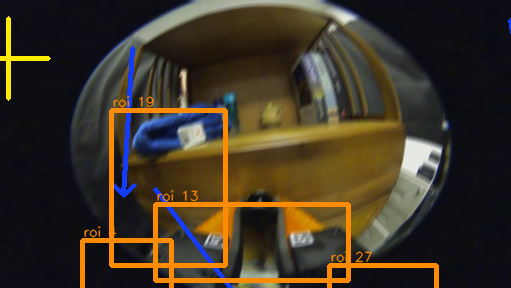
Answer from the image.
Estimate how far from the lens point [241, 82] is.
roughly 472mm
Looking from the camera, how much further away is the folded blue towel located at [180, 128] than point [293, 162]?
roughly 42mm
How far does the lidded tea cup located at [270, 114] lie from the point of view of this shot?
roughly 416mm
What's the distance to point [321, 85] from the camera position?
roughly 289mm
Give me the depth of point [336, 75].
roughly 275mm
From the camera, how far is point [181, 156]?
roughly 144mm
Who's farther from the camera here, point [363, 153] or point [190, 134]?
point [190, 134]
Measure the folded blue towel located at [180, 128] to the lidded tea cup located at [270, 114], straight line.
roughly 304mm
